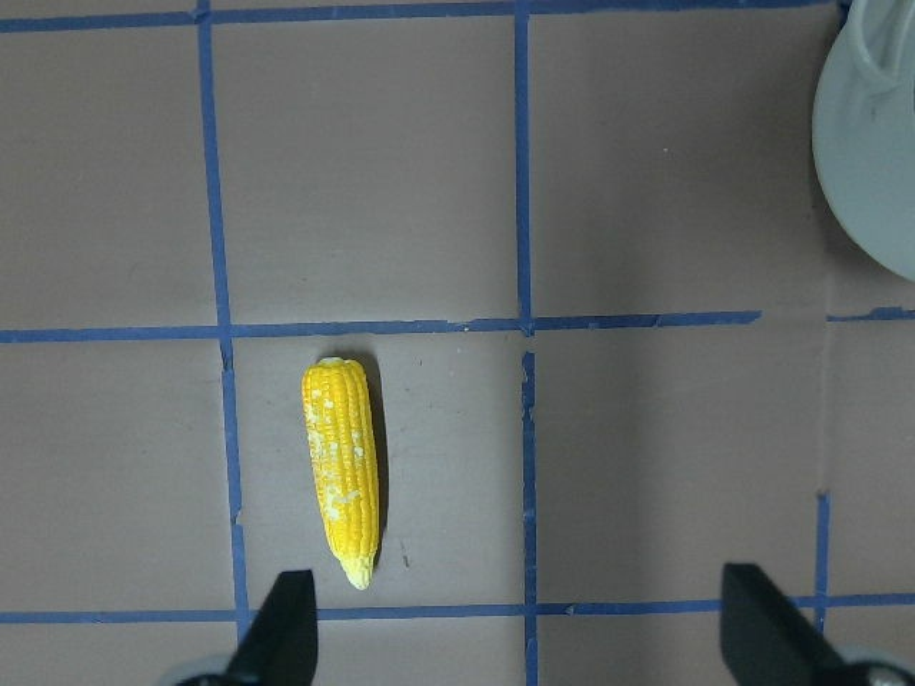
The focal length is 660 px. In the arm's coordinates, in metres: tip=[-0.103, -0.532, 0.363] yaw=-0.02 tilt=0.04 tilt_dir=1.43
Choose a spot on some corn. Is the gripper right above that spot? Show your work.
Corn: at (335, 389)
Spot straight below the gripper: (478, 385)
Gap right in the picture ≈ -0.106 m
Gap up in the picture ≈ 0.005 m
Picture right, in the arm's axes = (cos(yaw), sin(yaw)) = (cos(-0.02), sin(-0.02)) = (1.000, -0.020)
Picture up, in the arm's axes = (-sin(yaw), cos(yaw)) = (0.020, 1.000)
Move = gap right × picture right + gap up × picture up = -0.106 × (1.000, -0.020) + 0.005 × (0.020, 1.000) = (-0.106, 0.007) m
New position = tip + move = (-0.103, -0.532) + (-0.106, 0.007) = (-0.209, -0.525) m
Length of the move = √((-0.106)² + 0.007²) = 0.106 m
Lined up (within 0.02 m)? 0.106 ≥ 0.02, so no
